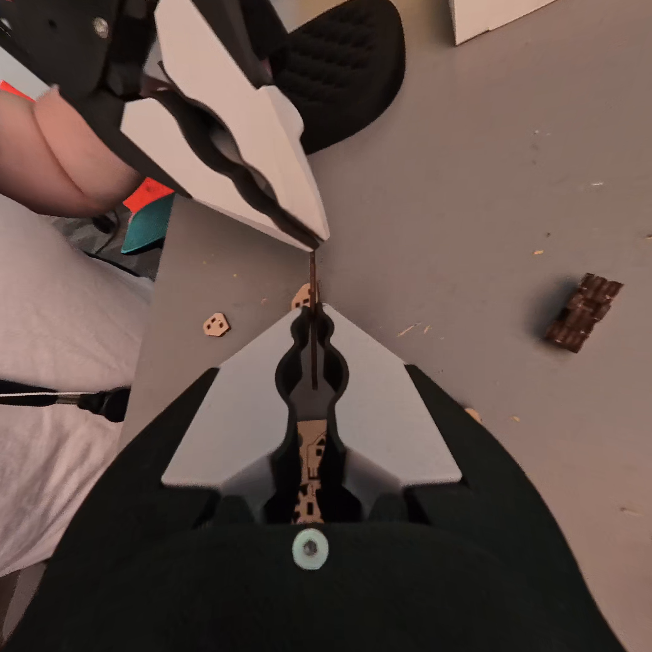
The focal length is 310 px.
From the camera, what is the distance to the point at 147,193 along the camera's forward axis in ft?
5.337

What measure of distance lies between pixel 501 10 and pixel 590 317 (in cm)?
19.8

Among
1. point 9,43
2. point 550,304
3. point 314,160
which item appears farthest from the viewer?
point 9,43

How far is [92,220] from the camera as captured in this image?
72.36 inches

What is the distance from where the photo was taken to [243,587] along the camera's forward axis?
4.5 centimetres

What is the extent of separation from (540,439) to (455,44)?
0.791ft

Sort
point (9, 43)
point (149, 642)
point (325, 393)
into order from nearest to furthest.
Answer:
1. point (149, 642)
2. point (325, 393)
3. point (9, 43)

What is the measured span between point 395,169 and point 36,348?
29.0 cm

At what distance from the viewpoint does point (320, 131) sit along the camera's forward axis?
0.225 m

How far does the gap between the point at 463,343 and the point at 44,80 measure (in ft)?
5.767

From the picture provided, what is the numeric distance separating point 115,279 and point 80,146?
0.133 metres

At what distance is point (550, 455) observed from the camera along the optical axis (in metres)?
0.122

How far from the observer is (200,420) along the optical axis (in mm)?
76

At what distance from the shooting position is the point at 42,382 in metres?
0.229

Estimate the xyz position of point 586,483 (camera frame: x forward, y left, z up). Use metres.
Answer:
(0.116, -0.095, -0.058)

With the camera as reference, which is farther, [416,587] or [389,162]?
[389,162]

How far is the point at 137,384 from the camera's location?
0.239m

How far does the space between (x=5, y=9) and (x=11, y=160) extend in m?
0.246

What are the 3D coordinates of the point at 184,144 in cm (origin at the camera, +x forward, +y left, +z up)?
(13.8, 6.3, 8.1)

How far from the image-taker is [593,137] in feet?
0.508

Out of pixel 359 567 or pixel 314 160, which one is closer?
pixel 359 567

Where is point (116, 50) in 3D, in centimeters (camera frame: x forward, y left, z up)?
(12.3, 8.4, 11.0)
